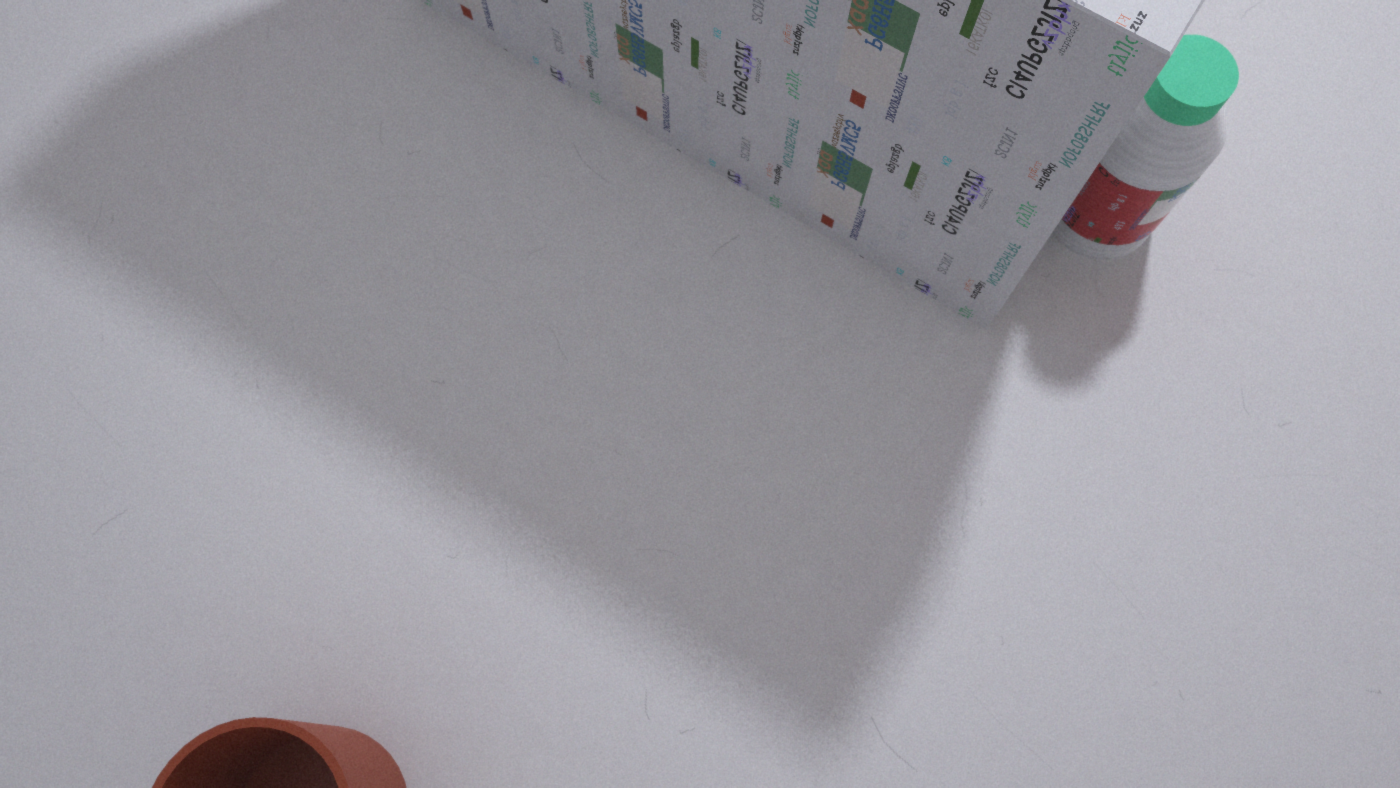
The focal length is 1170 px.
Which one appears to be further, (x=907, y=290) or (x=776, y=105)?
(x=907, y=290)

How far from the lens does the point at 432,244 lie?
1.684ft

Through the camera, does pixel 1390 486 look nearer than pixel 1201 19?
Yes

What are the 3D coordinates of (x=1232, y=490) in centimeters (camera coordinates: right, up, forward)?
(22.0, -4.0, 48.2)

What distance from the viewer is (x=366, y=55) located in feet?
1.779

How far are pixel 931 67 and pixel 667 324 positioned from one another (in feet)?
0.571

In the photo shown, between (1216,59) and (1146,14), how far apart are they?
127mm

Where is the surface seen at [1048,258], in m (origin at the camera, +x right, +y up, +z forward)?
(0.153, 0.060, 0.514)

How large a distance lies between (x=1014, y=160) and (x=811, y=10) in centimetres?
8.3

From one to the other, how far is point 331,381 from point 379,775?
16.7 centimetres

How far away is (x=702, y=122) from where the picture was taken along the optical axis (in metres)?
0.492

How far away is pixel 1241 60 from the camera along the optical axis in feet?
1.789

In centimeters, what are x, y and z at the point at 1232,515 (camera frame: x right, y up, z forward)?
(21.8, -5.0, 47.9)

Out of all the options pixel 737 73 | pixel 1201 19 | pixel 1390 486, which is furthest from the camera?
pixel 1201 19

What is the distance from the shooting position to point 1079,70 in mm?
334

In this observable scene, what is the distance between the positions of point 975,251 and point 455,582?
24.3cm

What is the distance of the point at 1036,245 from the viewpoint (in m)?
0.424

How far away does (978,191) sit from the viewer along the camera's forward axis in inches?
16.38

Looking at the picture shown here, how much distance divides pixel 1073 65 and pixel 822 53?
0.312 feet

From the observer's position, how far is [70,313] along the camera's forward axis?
0.502 metres

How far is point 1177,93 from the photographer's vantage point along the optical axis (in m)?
0.416

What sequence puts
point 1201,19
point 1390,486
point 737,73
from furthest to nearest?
point 1201,19
point 1390,486
point 737,73
